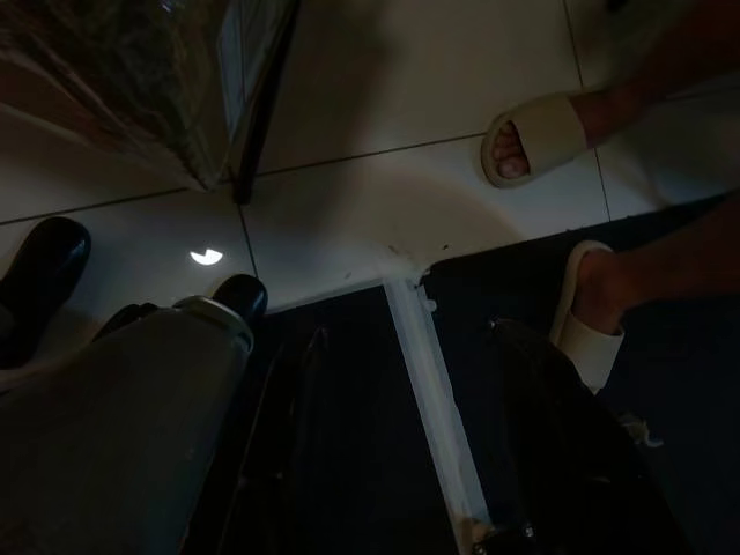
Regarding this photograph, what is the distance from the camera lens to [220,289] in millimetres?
609

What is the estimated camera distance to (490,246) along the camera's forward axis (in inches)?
28.53

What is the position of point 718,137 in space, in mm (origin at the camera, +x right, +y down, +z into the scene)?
(650, -252, 872)

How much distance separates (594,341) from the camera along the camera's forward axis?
677 millimetres

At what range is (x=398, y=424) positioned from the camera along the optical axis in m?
0.666

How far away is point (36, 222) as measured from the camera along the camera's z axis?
1.917ft

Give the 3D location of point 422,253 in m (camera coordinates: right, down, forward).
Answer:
(0.078, -0.027, 0.698)

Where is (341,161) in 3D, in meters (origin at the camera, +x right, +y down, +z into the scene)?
(-0.041, -0.160, 0.676)

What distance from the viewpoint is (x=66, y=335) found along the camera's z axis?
23.33 inches

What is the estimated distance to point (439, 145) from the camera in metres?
0.717

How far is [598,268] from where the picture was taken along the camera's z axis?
2.258 feet

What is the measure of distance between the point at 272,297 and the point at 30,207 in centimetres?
31.7

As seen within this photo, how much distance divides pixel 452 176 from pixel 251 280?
1.113ft

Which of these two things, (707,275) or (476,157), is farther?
(476,157)

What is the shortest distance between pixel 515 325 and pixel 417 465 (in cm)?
63.3

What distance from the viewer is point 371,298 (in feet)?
2.201

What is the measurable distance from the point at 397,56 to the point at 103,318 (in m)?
0.551

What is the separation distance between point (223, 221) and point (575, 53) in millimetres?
647

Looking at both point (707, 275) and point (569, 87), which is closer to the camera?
point (707, 275)

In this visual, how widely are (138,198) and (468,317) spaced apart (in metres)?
0.488
